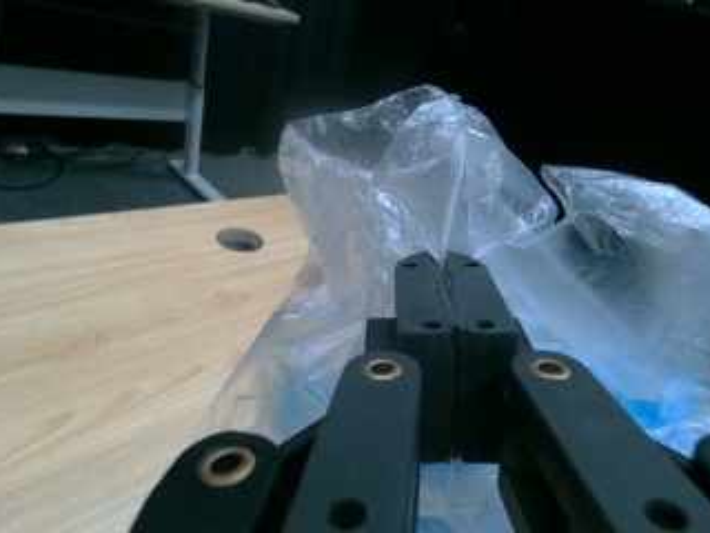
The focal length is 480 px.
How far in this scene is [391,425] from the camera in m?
0.060

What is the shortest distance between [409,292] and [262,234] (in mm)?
474

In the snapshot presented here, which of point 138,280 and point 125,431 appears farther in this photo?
point 138,280

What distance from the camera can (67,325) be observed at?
36.9 centimetres

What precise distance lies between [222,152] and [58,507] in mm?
2280

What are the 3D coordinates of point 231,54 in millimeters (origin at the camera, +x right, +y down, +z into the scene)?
(-535, -929, 2145)

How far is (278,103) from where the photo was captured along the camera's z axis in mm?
2413

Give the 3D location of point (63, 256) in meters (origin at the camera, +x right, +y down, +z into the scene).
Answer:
(-0.252, -0.009, 0.435)

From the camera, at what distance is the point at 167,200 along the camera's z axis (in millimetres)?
1878

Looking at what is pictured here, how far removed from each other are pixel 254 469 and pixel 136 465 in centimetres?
27.6

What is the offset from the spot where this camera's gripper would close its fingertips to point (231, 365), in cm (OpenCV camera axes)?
(-11.0, 6.8, 26.1)

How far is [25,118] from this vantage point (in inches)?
74.09

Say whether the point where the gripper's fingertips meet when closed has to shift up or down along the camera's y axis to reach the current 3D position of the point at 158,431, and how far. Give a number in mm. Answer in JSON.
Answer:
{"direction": "down", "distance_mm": 96}

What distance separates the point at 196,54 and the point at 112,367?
175.3 cm

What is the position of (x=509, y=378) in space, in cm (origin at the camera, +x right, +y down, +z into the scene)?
(2.3, 1.7, 7.2)

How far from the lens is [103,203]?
68.92 inches

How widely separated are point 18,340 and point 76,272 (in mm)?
90

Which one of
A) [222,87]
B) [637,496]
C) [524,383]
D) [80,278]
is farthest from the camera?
[222,87]

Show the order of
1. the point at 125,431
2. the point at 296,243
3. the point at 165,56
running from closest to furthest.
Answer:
the point at 125,431 → the point at 296,243 → the point at 165,56

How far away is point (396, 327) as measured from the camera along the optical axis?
3.33 inches

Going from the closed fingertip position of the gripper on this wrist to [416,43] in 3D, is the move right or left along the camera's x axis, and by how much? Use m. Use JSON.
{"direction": "right", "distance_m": 0.184}

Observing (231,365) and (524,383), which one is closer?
(524,383)

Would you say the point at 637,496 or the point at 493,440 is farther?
the point at 493,440

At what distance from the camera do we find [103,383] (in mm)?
333

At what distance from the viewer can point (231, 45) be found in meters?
2.124

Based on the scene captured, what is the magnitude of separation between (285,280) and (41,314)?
0.656 feet

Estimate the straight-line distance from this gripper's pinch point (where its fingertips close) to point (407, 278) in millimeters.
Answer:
13
